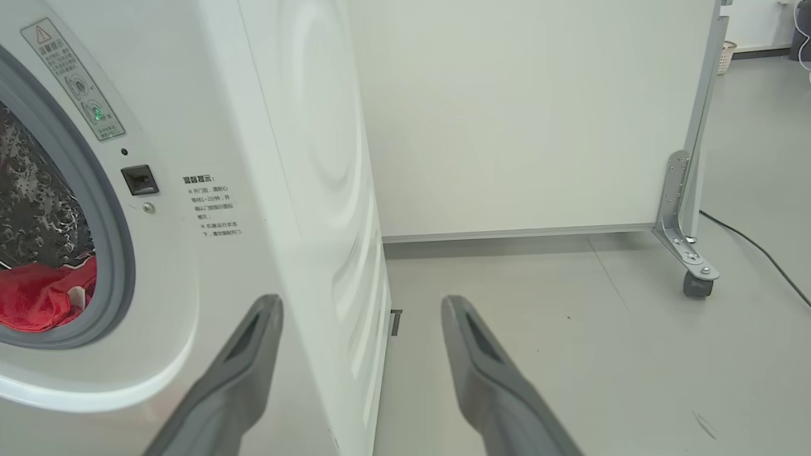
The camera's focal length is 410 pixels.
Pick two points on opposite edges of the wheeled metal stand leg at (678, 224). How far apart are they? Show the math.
Physical span ≈ 23.3 cm
Endpoints: (666, 172), (696, 297)
Span in pixels = √((696 - 666)² + (297 - 172)²) = 129 px
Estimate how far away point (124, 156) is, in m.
0.27
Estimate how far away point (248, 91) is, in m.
0.24
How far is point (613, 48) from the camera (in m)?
0.63
